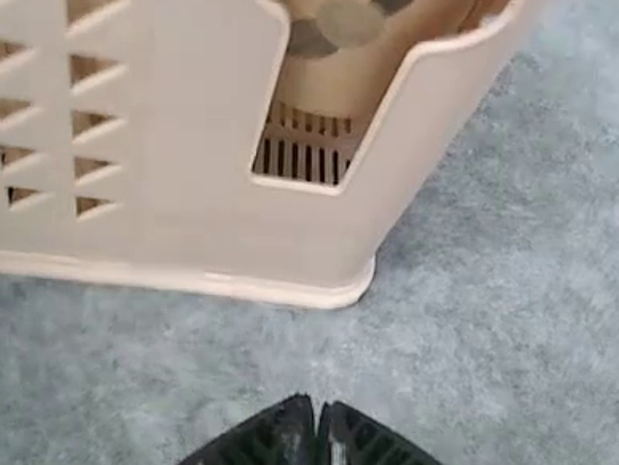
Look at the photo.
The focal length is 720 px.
If you measured from the camera, would point (567, 316) or point (113, 104) be closer? point (113, 104)
Point (113, 104) to point (567, 316), how far (centimetres)? Round it. 16
What's the depth to point (447, 156) (centimetres)? Round it. 26
checking depth order, point (419, 201) or point (226, 139) nearer the camera? point (226, 139)
From the camera's point of view, is point (81, 105) more than 29 cm away? no
Tell me how far it is between point (447, 156) and point (288, 241). Measure in centimetres. Round it. 9
i need the depth for point (288, 241)
Measure in centimetres. Round it. 20
